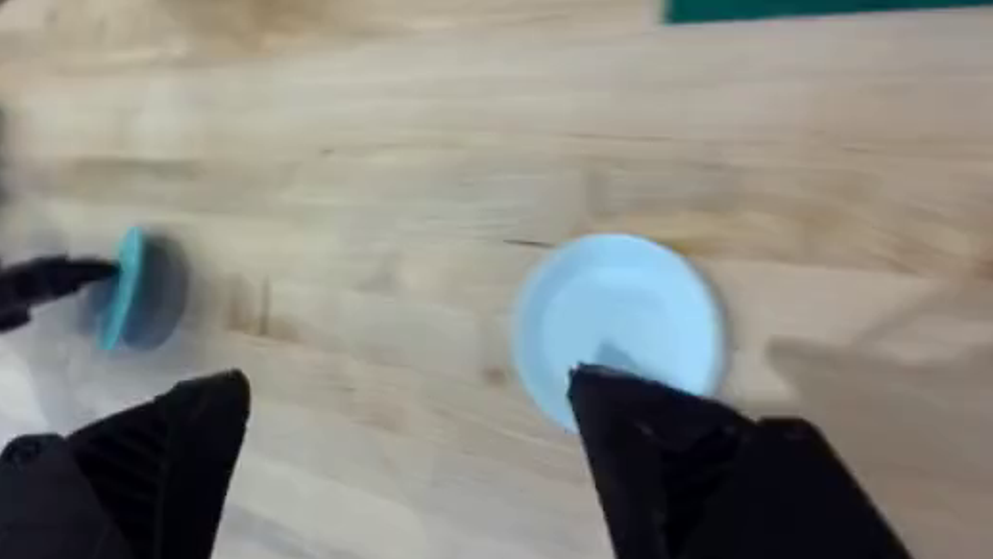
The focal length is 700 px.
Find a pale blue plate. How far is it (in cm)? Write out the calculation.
Location: (615, 306)
Opposite edges: (513, 352), (715, 297)
Apparent size = sqrt((715 - 513)^2 + (352 - 297)^2) = 209 px
Physical size ≈ 11.5 cm
Distance = focal length * physical size / apparent size = 700 * 11.5 / 209 = 38.5 cm
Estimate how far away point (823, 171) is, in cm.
34.4
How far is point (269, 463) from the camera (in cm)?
53.4
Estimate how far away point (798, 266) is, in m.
0.35
